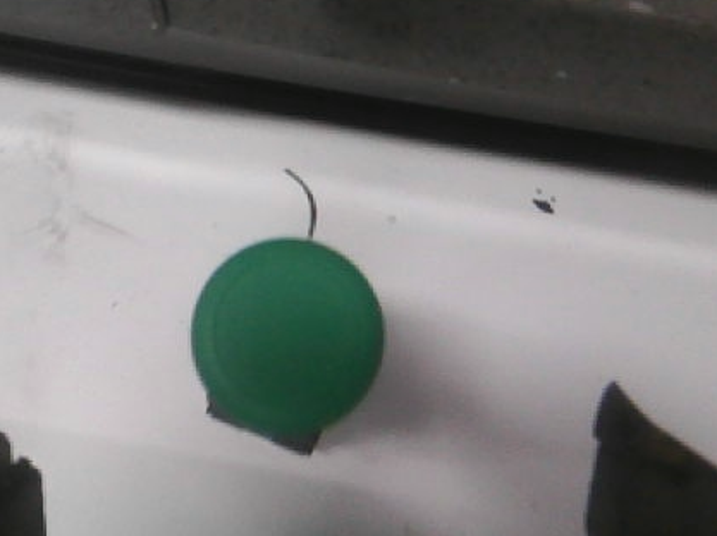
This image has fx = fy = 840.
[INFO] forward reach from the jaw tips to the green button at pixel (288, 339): 2.1 inches.
